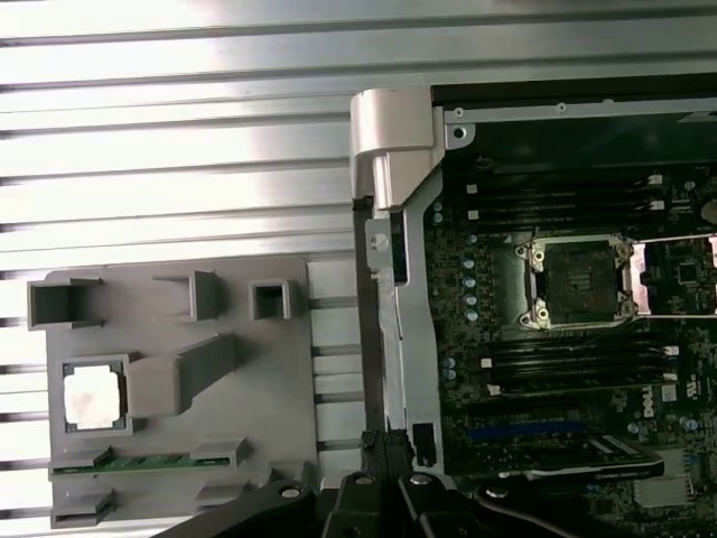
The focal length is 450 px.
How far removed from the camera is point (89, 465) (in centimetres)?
34.2

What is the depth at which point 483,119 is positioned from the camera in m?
0.210

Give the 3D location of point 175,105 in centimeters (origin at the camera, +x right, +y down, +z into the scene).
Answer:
(-15.5, -14.4, 37.9)

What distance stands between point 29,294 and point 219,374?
0.504 ft

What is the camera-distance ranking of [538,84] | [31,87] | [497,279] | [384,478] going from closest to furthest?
[384,478] < [538,84] < [497,279] < [31,87]

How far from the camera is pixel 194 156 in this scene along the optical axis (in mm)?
377

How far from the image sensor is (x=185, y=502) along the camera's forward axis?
1.185ft

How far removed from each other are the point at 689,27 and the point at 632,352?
292 millimetres

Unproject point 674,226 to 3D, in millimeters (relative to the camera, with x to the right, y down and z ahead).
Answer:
(263, -38, 363)

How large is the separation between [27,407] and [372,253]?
0.343 metres

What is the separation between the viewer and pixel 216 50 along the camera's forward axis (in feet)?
1.250

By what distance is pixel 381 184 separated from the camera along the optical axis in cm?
21.7

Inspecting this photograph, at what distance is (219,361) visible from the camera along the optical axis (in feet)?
1.065

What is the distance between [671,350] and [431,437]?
9.85 inches

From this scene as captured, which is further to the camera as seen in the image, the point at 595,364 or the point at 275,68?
the point at 275,68

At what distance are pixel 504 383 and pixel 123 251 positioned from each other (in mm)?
332

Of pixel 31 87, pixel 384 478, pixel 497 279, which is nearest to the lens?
pixel 384 478

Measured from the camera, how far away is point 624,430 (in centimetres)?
35.6

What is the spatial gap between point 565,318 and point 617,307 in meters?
0.044

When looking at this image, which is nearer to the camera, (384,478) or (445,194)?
(384,478)

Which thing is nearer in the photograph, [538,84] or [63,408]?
[538,84]

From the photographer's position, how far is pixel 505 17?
0.387 meters

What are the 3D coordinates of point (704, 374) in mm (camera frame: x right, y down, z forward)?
(284, 83, 359)
